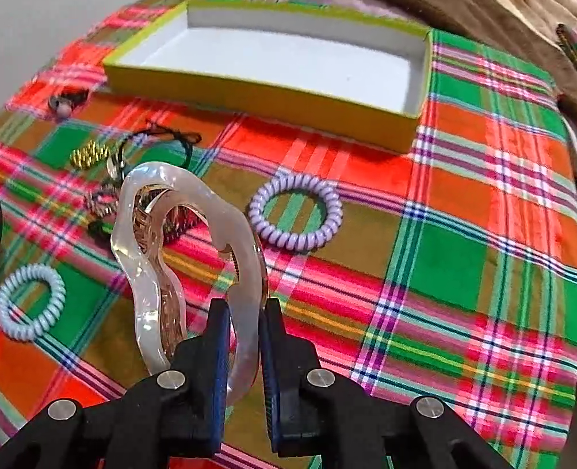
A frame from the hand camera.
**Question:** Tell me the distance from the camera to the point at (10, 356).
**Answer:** 6.0in

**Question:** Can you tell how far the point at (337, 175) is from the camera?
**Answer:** 8.8in

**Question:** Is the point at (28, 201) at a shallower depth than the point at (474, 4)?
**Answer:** yes

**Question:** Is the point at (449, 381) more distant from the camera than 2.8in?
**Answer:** yes

